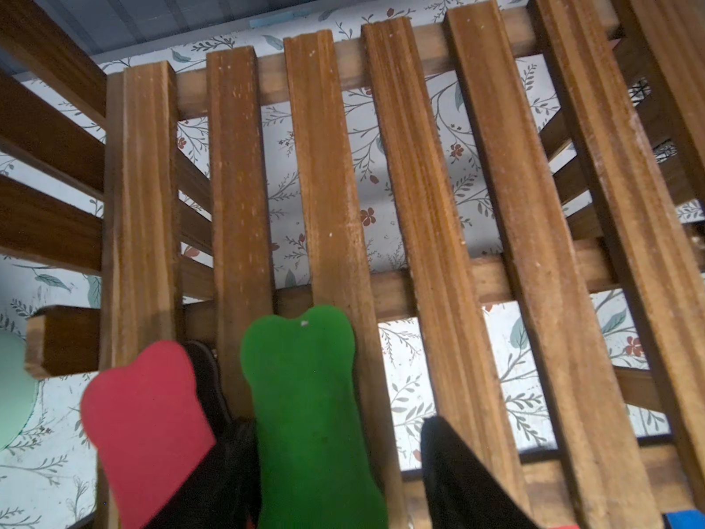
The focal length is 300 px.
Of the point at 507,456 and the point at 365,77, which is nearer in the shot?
the point at 507,456

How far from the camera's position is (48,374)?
0.10 metres

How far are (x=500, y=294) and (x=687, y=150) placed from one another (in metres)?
0.09

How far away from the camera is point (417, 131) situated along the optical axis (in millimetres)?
129

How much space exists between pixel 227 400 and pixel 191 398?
0.063 feet

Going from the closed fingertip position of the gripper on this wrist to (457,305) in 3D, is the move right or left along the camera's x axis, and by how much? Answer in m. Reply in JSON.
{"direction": "right", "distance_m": 0.045}

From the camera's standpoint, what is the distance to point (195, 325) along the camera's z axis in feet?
0.40

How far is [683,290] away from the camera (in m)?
0.12

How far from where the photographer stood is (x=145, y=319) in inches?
4.57

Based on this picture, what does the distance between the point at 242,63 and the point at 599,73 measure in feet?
0.52

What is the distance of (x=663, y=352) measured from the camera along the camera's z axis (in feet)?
0.37

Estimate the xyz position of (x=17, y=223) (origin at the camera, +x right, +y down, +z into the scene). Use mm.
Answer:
(-112, -13, 92)

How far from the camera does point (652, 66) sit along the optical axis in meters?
0.14

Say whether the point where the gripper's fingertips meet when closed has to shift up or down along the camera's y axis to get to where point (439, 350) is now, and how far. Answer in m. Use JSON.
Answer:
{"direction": "up", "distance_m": 0.020}

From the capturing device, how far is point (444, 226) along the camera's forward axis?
12.1 centimetres

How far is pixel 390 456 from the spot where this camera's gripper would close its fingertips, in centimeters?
2.6

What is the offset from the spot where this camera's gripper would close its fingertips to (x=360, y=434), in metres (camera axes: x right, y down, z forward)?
(0.008, -0.002, -0.006)

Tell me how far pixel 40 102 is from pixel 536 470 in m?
0.23

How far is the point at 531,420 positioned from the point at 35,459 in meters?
0.42

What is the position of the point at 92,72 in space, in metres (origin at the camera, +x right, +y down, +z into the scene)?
(-0.125, -0.086, 0.134)

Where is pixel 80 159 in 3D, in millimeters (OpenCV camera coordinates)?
(-117, -42, 120)

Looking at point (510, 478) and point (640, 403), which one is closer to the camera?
point (510, 478)

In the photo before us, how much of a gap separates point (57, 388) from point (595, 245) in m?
0.40

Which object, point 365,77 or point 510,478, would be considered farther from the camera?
point 365,77

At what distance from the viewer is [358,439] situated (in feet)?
0.29
